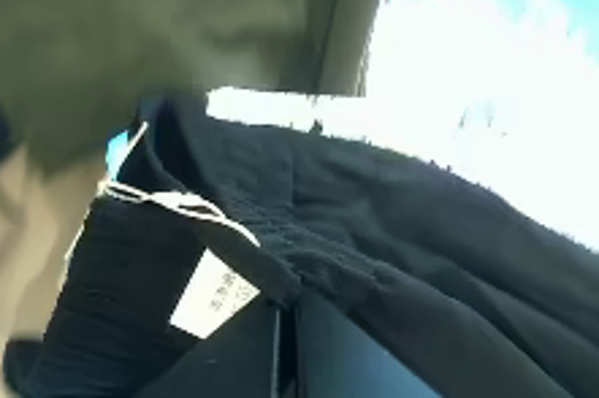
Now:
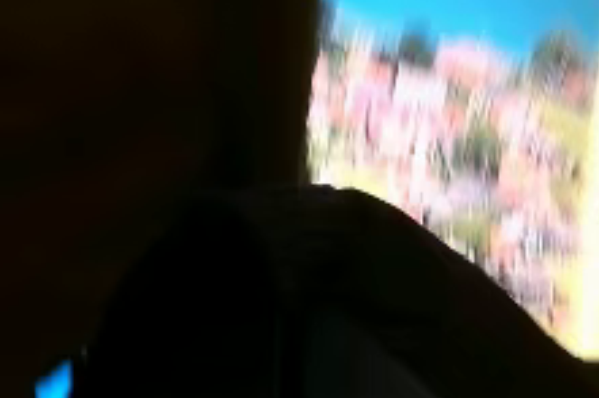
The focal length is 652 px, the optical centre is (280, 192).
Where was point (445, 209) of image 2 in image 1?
[474, 132]
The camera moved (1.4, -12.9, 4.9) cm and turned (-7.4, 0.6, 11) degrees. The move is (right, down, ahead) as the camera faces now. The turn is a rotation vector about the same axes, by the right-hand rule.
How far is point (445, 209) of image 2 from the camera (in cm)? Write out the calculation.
Same point in image 1: (474, 132)
Lens distortion: small
Corrected for the turn = (474, 132) rotated by (7.4, -0.6, -11) degrees = (448, 10)
Shift in y = 10 - 209 = -199 px
Pixels from centre = 10 - 192 = -182 px
Depth = (focal length * move down - pixels from centre * move ahead) / shift = (652 * (-12.9) - (-182) * 4.9) / (-199) = (-8410.8 - (-891.8)) / (-199) = -7519 / (-199) = 37.8 cm
